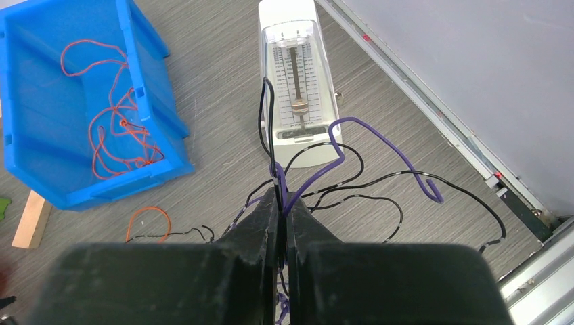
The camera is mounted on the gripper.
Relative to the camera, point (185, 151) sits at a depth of 38.2 centimetres.
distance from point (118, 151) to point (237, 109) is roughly 17.2 centimetres
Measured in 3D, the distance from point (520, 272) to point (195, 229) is 37.3 centimetres.
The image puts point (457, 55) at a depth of 34.6 centimetres.
